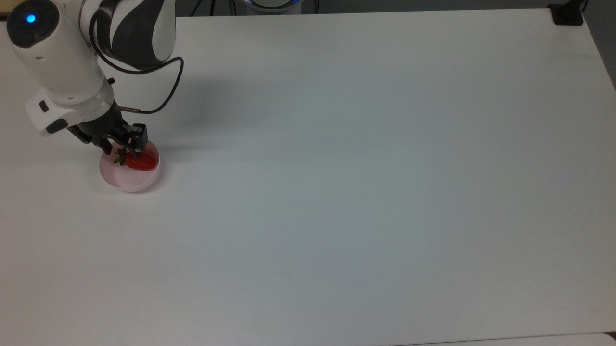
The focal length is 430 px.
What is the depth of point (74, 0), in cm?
59.4
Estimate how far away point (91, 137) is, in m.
0.820
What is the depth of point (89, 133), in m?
0.732
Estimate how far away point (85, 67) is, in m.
0.610
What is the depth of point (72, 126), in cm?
77.4
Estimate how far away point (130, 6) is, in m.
0.604
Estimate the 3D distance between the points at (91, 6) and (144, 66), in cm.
10.4
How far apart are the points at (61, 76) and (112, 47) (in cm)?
7.9
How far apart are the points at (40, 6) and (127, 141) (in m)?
0.296
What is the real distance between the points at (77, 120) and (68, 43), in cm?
14.6
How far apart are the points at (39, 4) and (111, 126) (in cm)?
22.8
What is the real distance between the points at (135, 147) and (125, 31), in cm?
28.3
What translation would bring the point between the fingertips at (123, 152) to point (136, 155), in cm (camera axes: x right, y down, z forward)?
3.2, 0.8, -1.6
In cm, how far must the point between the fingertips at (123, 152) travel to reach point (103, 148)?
4.0
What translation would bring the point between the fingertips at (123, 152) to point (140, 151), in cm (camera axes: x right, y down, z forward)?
4.1, 0.0, -1.8
